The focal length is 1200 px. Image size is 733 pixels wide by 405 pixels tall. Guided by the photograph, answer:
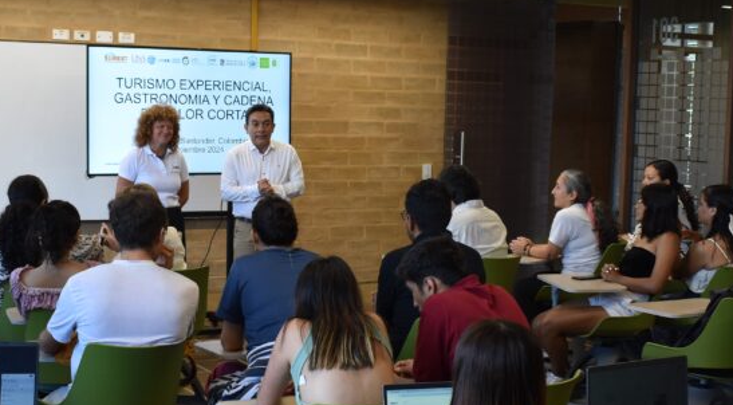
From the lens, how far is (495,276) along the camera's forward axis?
7.27 meters

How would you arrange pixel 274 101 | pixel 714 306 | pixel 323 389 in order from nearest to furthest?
pixel 323 389 → pixel 714 306 → pixel 274 101

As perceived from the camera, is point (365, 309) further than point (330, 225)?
No

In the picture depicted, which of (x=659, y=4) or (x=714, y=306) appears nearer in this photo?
(x=714, y=306)

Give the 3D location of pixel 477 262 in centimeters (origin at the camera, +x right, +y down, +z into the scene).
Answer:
(47, 25, 514)

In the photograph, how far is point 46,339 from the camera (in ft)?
15.5

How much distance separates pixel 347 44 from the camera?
10.7m

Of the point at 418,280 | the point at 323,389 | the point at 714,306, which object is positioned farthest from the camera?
the point at 714,306

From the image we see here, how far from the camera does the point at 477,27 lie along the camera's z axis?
11487mm

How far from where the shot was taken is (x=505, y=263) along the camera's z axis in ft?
23.9

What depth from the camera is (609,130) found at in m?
11.5

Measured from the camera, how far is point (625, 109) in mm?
11174

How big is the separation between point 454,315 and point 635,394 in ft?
2.64

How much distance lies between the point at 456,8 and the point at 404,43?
0.68m

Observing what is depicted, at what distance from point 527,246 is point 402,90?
3.27 metres

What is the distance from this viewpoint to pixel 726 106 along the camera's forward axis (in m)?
10.3

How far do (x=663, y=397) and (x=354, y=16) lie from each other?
7.40 metres

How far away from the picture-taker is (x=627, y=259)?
707cm

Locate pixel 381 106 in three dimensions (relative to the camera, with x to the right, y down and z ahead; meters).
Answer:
(0.13, -0.87, 10.96)

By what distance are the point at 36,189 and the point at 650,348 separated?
3263 millimetres

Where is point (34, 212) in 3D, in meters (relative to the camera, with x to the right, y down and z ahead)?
(-1.58, 0.05, 5.66)

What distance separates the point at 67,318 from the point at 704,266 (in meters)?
4.16

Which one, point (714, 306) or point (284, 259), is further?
point (714, 306)
